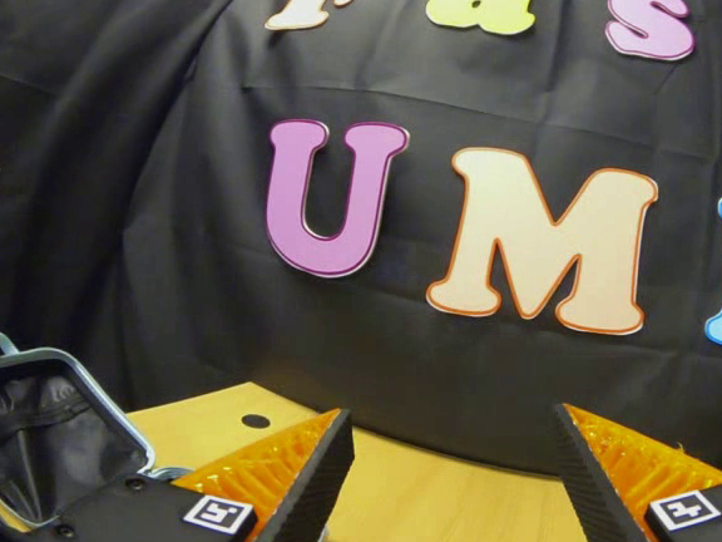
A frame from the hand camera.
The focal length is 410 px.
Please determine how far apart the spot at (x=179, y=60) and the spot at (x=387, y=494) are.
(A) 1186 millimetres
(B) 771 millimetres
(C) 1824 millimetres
A
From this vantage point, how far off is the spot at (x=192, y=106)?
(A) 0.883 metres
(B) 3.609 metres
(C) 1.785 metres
A
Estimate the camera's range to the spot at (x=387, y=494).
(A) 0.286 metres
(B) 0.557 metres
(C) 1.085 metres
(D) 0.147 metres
B
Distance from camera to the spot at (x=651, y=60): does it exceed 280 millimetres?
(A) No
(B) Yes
B
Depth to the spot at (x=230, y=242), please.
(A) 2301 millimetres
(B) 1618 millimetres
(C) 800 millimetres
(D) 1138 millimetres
C
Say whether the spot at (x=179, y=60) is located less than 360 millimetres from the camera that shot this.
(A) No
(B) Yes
A
